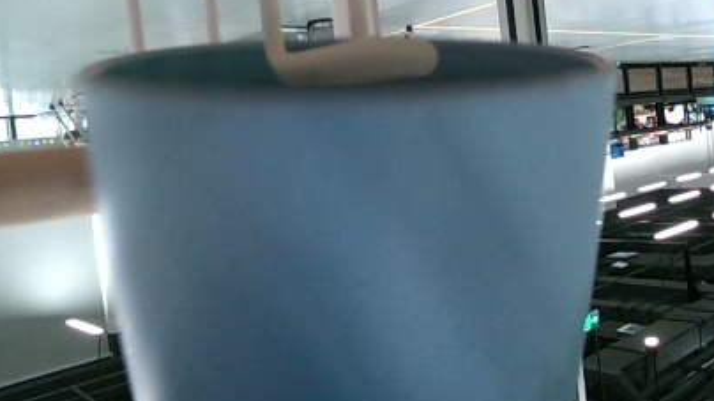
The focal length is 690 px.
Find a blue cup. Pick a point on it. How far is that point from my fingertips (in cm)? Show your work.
Where the fingertips would meet: pixel (381, 397), depth ≈ 16.4 cm
Blue cup: pixel (349, 308), depth ≈ 7.4 cm
Forward = object depth − fingertip depth = 7.4 − 16.4 = -9.0 cm
Right of the fingertips ≈ 0.2 cm
Down from the fingertips ≈ -4.4 cm
Total distance = √(forward² + right² + down²) = √((-9.0)² + 0.2² + (-4.4)²) = 10.0 cm
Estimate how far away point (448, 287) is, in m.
0.076
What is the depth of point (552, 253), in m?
0.083
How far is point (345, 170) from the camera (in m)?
0.069
